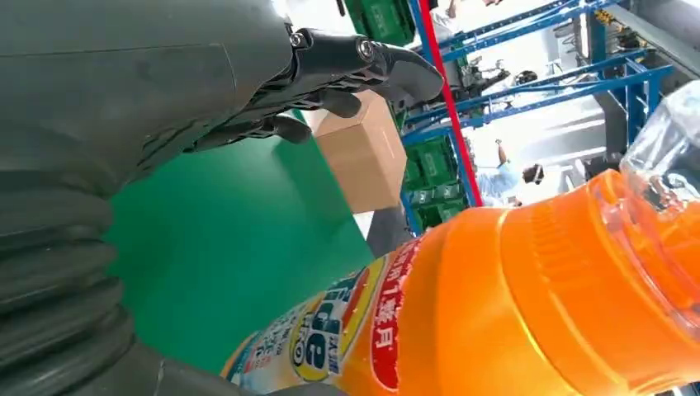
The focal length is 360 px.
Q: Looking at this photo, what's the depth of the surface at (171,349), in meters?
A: Roughly 0.366 m.
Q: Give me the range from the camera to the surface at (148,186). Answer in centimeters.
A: Roughly 37.4 cm.
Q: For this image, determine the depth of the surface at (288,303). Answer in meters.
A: Roughly 0.551 m.
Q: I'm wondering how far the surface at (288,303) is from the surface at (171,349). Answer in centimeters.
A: Roughly 20.5 cm.
